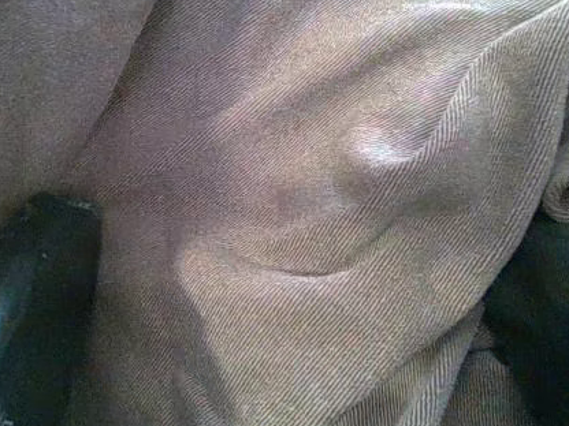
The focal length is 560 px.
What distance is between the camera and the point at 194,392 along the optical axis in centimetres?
8.5

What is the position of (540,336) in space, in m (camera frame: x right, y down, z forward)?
(0.035, 0.017, 0.081)

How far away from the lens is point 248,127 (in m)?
0.092

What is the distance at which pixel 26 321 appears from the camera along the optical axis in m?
0.066

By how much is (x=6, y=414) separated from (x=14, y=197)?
1.35 inches

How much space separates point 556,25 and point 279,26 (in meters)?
0.043

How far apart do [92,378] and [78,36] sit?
55 mm

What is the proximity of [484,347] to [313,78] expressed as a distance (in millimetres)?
50

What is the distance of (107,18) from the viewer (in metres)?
0.078

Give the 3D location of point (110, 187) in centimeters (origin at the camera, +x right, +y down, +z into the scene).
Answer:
(-3.0, -0.4, 9.4)

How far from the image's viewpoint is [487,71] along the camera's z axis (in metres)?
0.075

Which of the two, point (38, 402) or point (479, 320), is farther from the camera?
point (479, 320)

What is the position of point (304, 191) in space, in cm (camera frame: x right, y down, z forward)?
(0.3, -0.3, 8.7)

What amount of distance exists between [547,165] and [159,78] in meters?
0.062

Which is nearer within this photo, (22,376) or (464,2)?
(22,376)

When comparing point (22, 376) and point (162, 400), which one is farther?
point (162, 400)

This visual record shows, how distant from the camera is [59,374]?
7.9cm

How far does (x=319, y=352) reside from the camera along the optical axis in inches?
3.17

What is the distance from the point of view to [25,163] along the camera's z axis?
8.0 cm

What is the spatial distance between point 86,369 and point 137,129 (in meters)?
0.041

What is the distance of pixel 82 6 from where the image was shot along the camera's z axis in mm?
72
